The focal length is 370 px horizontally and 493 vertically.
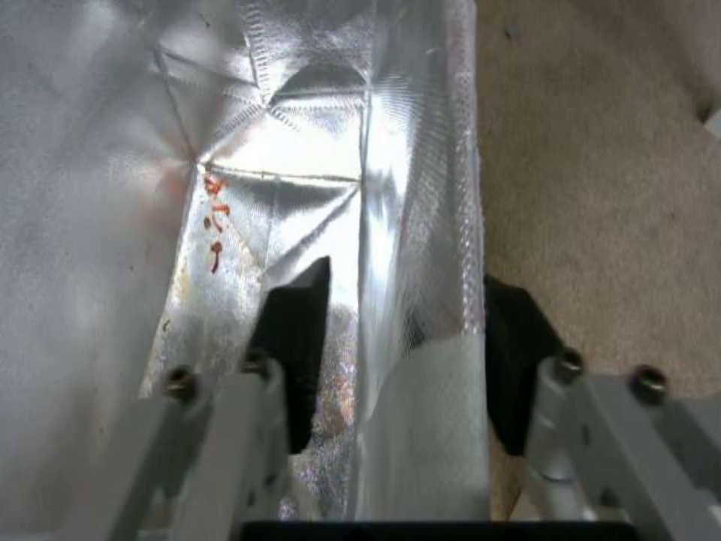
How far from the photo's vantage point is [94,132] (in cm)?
26.9

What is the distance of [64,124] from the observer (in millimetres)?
248

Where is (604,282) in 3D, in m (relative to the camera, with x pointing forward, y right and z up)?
(0.393, 0.265, -0.007)

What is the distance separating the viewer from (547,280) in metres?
0.387

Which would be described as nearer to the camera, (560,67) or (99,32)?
(99,32)

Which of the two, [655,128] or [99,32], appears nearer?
[99,32]

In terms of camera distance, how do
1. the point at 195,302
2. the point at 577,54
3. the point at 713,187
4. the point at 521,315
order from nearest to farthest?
the point at 521,315, the point at 195,302, the point at 713,187, the point at 577,54

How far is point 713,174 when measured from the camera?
1.558 feet

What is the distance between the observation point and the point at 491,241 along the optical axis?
15.82 inches

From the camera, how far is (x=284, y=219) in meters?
0.383

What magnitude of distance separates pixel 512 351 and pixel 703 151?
0.595m

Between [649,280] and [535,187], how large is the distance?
0.143 m

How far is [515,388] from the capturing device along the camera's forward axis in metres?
0.099

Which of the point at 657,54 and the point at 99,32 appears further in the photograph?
the point at 657,54

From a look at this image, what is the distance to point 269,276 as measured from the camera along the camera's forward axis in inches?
14.15

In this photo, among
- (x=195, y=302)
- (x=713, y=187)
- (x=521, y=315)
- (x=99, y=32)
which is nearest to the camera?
(x=521, y=315)

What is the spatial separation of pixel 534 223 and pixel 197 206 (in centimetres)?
37.2

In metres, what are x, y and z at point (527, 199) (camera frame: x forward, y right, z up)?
(0.430, 0.197, 0.065)

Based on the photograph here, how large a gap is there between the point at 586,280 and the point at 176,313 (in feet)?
1.391

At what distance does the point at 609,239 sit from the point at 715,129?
0.844 ft

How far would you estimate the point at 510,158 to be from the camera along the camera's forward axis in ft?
1.488

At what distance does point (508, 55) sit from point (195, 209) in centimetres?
46.3

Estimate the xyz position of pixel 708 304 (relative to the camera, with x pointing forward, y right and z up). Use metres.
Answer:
(0.393, 0.380, -0.026)
